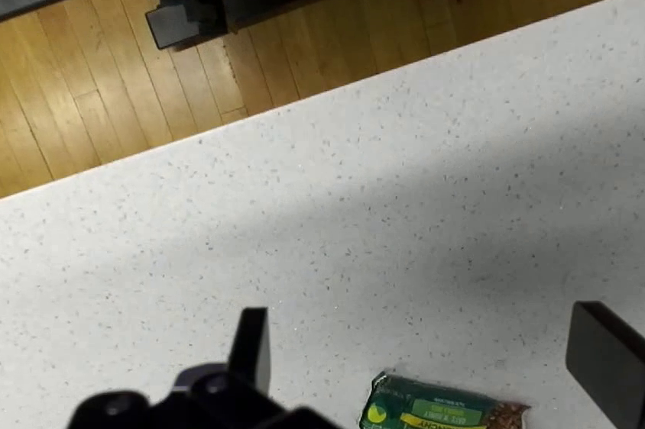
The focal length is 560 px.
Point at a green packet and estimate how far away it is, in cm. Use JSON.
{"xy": [439, 415], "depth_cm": 41.3}
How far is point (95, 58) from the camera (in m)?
1.19
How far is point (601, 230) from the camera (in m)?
0.40
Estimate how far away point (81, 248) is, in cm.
40.4
